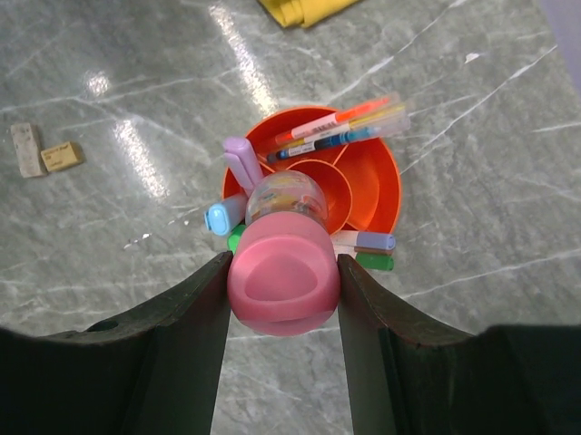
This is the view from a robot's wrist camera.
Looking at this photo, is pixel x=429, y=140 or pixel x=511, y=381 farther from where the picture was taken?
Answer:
pixel x=429, y=140
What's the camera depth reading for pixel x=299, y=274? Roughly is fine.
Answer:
12 centimeters
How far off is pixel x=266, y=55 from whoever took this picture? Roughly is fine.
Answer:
37 centimeters
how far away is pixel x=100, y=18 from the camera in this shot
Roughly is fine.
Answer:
36 centimeters
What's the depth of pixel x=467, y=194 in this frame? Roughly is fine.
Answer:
40 centimeters
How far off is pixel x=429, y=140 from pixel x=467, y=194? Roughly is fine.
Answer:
8 centimeters
